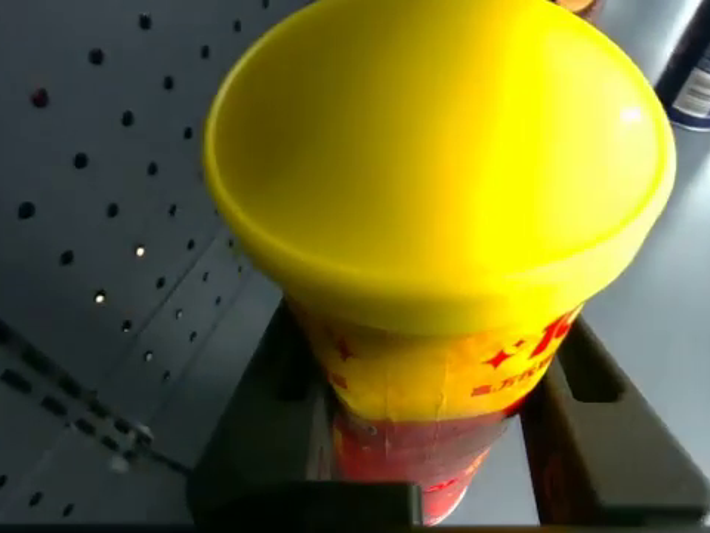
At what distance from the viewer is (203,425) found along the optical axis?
0.846 feet

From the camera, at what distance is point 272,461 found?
7.0 centimetres

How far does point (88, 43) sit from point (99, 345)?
0.393ft

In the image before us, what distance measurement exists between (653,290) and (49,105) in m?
0.318

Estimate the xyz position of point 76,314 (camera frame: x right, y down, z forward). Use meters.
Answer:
(-0.111, 0.019, 0.201)

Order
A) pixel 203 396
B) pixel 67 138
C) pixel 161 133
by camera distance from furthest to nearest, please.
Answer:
pixel 203 396, pixel 161 133, pixel 67 138

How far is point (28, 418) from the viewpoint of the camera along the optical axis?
0.193 m

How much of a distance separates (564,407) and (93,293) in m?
0.192

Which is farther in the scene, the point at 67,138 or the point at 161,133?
the point at 161,133

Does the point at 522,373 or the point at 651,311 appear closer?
the point at 522,373

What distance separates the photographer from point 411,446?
89 mm

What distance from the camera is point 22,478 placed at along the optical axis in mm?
198

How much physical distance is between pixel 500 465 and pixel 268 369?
0.630ft

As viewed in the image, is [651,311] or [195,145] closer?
[195,145]

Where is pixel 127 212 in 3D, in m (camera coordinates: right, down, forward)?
(-0.096, -0.023, 0.213)

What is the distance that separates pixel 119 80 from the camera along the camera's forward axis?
0.192 meters

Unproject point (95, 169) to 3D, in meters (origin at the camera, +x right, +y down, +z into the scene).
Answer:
(-0.099, -0.037, 0.193)

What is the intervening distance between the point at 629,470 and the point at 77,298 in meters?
0.200

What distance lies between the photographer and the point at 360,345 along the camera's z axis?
0.064 metres

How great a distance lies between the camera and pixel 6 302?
17.3 cm

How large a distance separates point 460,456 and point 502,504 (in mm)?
155

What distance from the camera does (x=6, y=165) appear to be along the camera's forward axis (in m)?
0.163

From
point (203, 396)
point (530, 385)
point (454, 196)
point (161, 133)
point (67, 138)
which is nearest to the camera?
point (454, 196)
